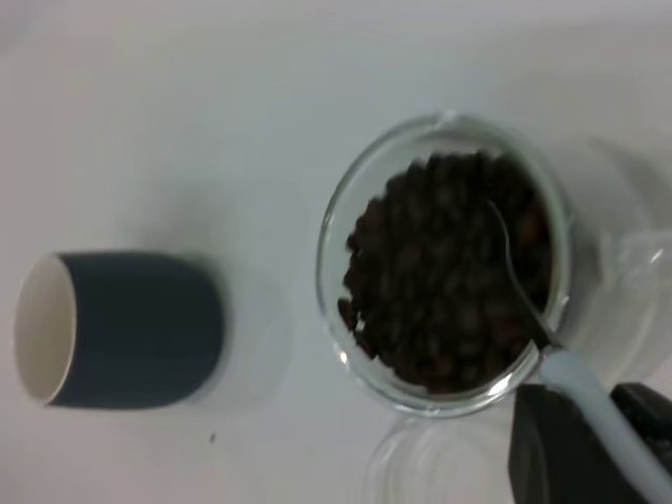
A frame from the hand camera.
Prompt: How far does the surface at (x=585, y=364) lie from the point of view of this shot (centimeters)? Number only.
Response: 22.8

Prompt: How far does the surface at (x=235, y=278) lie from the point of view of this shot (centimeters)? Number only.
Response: 37.2

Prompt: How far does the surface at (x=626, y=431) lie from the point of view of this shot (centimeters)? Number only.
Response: 11.9

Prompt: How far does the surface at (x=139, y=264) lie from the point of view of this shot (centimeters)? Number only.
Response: 34.8

